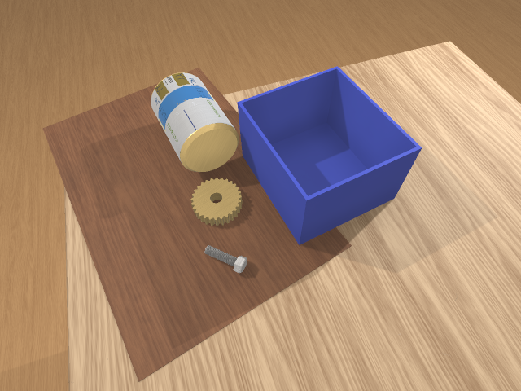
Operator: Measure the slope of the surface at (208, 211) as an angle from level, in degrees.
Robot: 0
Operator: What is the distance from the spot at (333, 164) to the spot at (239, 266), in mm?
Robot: 177
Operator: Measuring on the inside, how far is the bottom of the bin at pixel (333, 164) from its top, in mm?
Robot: 85
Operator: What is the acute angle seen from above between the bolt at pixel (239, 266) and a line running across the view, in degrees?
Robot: 26
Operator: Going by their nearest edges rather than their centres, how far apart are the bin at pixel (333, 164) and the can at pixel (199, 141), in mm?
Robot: 3
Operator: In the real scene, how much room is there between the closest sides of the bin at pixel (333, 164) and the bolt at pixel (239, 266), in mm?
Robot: 58
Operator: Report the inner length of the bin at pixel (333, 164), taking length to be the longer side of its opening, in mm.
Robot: 136
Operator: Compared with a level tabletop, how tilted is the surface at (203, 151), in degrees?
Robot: 90
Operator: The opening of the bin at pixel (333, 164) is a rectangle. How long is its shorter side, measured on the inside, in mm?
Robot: 122
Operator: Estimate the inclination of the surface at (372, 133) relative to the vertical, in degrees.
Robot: 0
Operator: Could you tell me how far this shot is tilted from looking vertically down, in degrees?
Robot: 34
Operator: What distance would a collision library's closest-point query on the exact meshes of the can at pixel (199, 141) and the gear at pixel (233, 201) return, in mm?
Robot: 18
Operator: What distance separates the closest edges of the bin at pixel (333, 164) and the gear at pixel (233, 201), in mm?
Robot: 29
